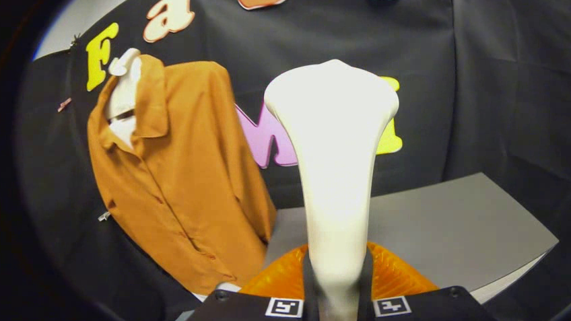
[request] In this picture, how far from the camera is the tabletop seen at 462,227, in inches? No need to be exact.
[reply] The estimated depth of the tabletop seen at 462,227 from the camera is 11 in.
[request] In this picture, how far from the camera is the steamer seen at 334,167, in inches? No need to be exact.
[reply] The estimated depth of the steamer seen at 334,167 from the camera is 4 in.
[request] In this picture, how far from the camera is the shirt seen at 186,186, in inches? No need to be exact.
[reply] The estimated depth of the shirt seen at 186,186 from the camera is 14 in.
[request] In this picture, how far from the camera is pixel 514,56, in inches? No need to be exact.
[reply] The estimated depth of pixel 514,56 from the camera is 13 in.
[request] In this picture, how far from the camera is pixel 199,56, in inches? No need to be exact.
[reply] The estimated depth of pixel 199,56 from the camera is 26 in.
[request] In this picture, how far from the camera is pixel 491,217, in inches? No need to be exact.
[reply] The estimated depth of pixel 491,217 from the camera is 10 in.
